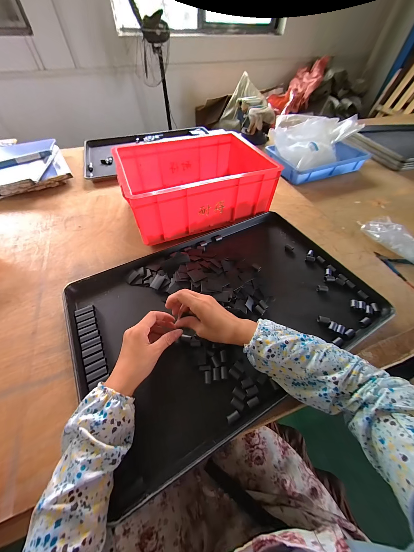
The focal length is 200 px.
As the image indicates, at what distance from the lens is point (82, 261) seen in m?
0.517

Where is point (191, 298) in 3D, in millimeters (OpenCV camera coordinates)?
(-26, 37, 328)

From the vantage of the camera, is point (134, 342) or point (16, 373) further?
point (16, 373)

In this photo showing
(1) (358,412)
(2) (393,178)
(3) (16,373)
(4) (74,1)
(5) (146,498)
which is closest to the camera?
(5) (146,498)

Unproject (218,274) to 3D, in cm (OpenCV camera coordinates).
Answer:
(2.5, -0.3, 45.4)

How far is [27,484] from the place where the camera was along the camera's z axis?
0.889 feet

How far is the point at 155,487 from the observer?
0.257 m

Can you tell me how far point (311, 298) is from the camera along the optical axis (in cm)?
45.3

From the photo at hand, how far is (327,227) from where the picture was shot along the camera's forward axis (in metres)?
0.625

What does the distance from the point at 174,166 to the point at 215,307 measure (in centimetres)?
57.0

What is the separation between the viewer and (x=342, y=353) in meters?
0.308

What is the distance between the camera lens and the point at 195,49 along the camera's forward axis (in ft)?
6.384

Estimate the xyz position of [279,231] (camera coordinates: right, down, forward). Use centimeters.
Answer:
(21.5, -13.2, 59.5)

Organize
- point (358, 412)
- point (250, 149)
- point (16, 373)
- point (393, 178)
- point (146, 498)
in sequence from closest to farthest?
point (146, 498), point (358, 412), point (16, 373), point (250, 149), point (393, 178)

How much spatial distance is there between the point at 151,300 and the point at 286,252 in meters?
0.373

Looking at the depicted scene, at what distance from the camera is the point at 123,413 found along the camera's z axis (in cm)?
26.7

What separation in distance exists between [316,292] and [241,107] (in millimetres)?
1067

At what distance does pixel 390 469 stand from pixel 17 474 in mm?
470

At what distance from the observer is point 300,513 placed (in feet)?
1.147

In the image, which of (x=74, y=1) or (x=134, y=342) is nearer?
(x=134, y=342)

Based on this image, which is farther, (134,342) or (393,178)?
(393,178)

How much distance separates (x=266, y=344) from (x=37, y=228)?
0.705 metres

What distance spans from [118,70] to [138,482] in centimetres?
299.5
